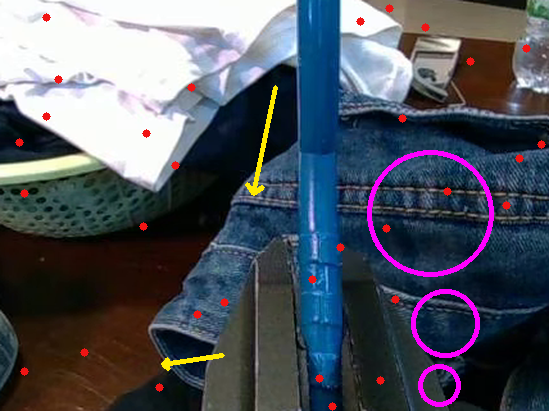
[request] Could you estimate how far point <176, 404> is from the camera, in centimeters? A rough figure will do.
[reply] 23
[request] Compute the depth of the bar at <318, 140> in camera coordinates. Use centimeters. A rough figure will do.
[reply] 8
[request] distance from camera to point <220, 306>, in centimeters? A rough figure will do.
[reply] 20
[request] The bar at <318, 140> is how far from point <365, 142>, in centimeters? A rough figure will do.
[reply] 13
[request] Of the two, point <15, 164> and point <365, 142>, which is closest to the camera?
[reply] point <365, 142>
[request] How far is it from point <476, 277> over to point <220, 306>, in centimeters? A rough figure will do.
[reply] 10
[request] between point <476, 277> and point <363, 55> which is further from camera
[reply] point <363, 55>
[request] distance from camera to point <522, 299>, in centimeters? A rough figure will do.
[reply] 18
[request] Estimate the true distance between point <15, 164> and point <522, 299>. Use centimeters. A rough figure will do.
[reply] 25
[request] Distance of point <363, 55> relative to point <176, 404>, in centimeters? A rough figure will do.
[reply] 23
